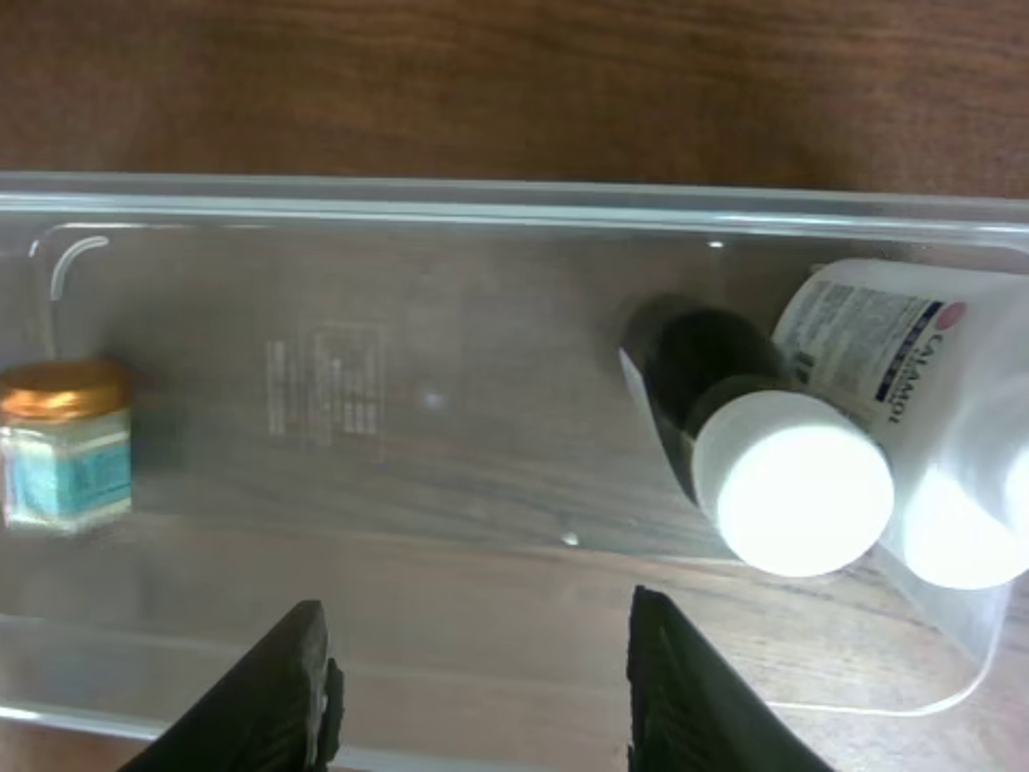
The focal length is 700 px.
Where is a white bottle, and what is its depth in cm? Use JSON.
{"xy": [974, 361], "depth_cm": 13.2}
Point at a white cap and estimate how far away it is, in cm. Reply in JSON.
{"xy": [787, 464], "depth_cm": 11.9}
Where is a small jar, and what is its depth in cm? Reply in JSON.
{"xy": [63, 459], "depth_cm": 22.1}
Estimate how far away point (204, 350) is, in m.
0.253
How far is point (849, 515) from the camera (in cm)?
11.9
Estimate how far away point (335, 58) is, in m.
0.225
